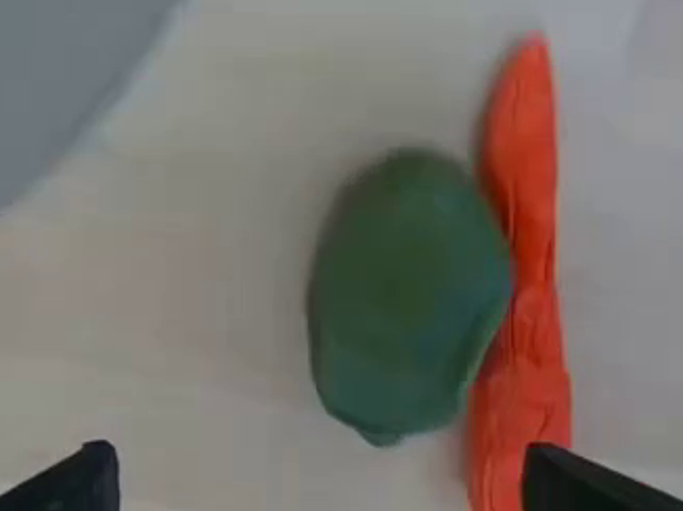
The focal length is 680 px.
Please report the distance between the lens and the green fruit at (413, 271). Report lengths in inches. Roughly 5.8 in.
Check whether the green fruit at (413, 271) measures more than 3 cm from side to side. yes
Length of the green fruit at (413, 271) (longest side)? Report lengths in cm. Around 6.3 cm long.
